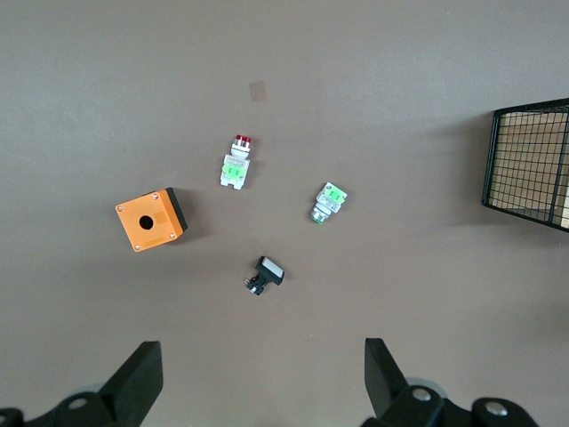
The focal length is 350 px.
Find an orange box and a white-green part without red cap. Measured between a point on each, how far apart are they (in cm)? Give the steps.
Orange box: pixel (153, 220), depth ≈ 51.8 cm
White-green part without red cap: pixel (331, 199), depth ≈ 55.0 cm
Offset across the image ≈ 27.3 cm
Depth offset = 55.0 − 51.8 = 3.2 cm
Straight-line distance = √(offset across the image² + depth offset²) = √(27.3² + 3.2²) = 27.5 cm
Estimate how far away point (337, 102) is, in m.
0.543
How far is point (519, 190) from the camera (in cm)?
52.8
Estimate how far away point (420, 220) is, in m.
0.584
